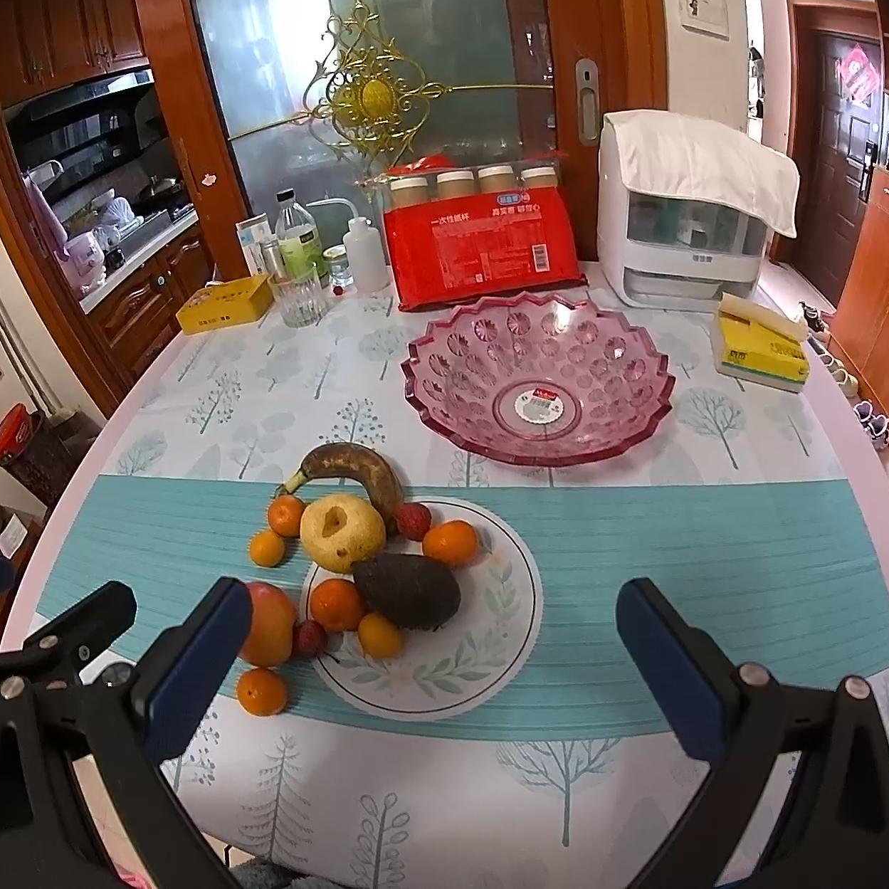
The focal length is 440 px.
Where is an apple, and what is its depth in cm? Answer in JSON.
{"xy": [339, 530], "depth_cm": 34.5}
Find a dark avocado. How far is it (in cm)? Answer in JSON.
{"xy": [415, 591], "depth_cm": 30.4}
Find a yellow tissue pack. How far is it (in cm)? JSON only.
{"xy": [754, 341], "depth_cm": 43.4}
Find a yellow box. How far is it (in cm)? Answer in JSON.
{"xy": [245, 299], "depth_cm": 68.1}
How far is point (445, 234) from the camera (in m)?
0.57
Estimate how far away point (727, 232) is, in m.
0.46
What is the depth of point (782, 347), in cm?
42.0
